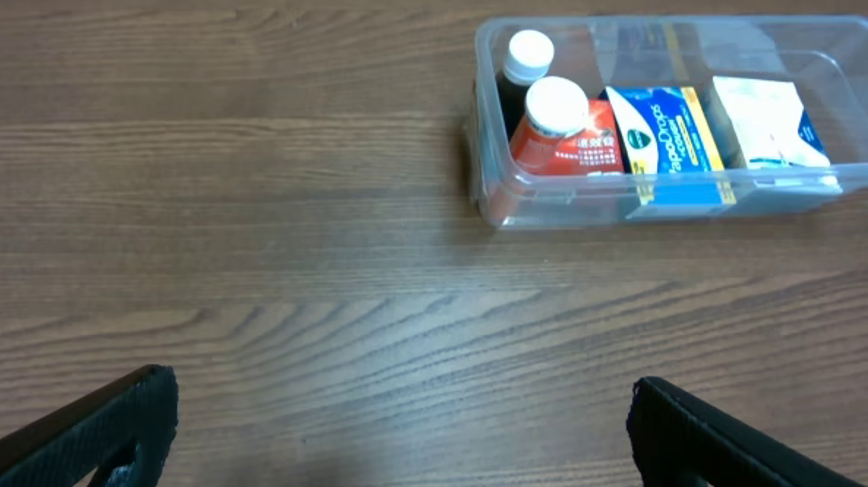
Operator question: is the white round cap located at (532, 50) to the gripper's left in this view?
(A) Yes (B) No
(B)
Is the container located at (668, 50) to your left, gripper-wise?
(A) No (B) Yes
(A)
Self-check: in my camera frame, up or down to aim at the white round cap located at (532, 50)?
(A) up (B) down
(A)
Is the container located at (668, 50) beyond where the jaws end up after a 6 inches advance along their pointing direction?
(A) No (B) Yes
(B)
